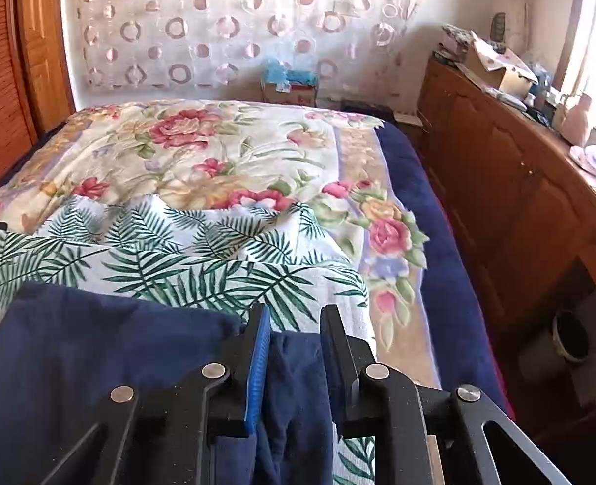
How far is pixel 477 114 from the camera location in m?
1.166

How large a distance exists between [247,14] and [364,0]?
671mm

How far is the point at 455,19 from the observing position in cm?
131.4

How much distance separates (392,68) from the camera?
1573mm

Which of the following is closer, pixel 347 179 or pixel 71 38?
pixel 347 179

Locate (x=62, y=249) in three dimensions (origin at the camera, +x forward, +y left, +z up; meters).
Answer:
(0.215, 0.214, -0.008)

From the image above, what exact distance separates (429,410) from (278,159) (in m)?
0.816

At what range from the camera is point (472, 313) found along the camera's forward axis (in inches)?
21.07

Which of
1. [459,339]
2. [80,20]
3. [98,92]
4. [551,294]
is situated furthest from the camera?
[98,92]

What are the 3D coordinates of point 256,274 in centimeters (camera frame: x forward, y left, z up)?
(21.9, 3.0, -2.4)

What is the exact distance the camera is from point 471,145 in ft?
4.054

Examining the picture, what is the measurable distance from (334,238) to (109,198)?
1.790ft

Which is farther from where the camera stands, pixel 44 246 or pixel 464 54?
pixel 464 54

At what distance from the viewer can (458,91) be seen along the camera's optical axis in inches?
50.87

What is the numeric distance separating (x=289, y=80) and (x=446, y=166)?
38.96 inches

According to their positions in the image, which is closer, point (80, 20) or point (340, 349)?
point (340, 349)

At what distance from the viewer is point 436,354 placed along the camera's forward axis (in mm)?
471

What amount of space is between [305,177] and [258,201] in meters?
0.160

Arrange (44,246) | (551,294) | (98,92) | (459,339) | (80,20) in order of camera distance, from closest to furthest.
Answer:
1. (44,246)
2. (459,339)
3. (551,294)
4. (80,20)
5. (98,92)

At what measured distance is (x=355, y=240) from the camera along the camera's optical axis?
24.28 inches

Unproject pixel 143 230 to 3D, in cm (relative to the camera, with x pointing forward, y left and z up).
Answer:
(52.3, 29.2, 2.2)

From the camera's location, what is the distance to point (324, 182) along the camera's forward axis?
29.94 inches

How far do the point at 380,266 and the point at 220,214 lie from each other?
0.342 meters
